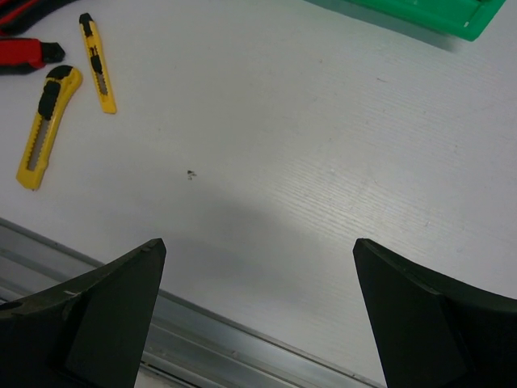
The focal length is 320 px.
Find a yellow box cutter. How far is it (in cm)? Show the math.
Pixel: (63, 80)
Opposite edges: (21, 184), (69, 65)
Size in pixels = √((69 - 21)² + (184 - 65)²) = 128 px
Physical size ≈ 12.5 cm
Depth = focal length × physical size / size in pixels = 320 × 12.5 / 128 = 31.2 cm
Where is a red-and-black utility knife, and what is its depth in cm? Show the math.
Pixel: (22, 56)
Opposite edges: (32, 39), (32, 70)
Size in pixels = 70 - 39 = 31 px
Physical size ≈ 2.9 cm
Depth = focal length × physical size / size in pixels = 320 × 2.9 / 31 = 29.9 cm
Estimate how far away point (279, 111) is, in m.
0.310
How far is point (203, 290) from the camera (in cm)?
30.7
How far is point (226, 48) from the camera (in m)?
0.313
